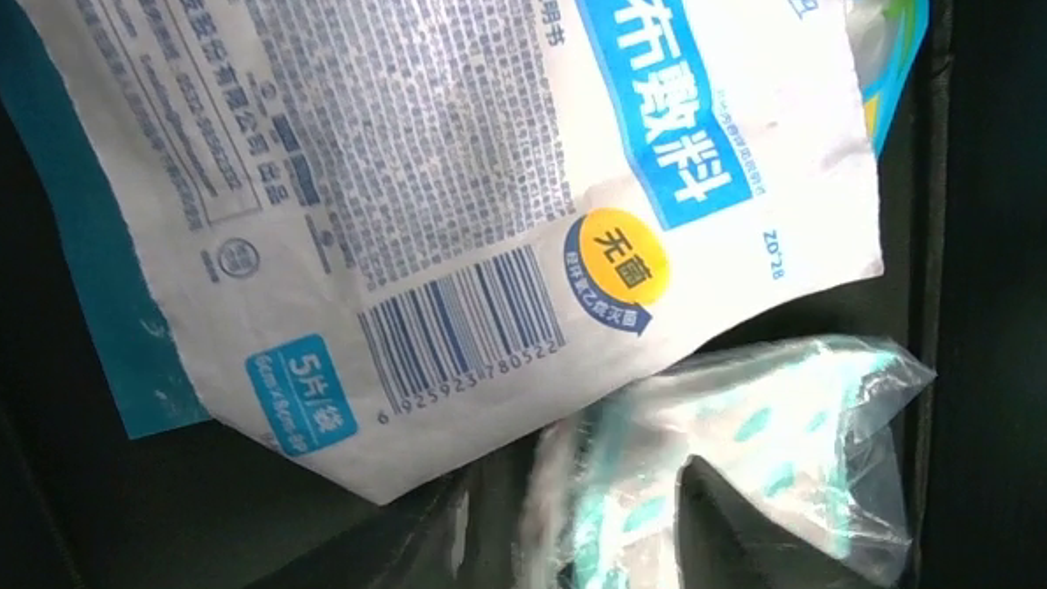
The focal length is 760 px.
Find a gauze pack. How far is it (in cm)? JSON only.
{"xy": [485, 169], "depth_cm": 10.4}
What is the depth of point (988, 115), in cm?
17.9
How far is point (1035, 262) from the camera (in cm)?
17.9
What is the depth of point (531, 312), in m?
0.11
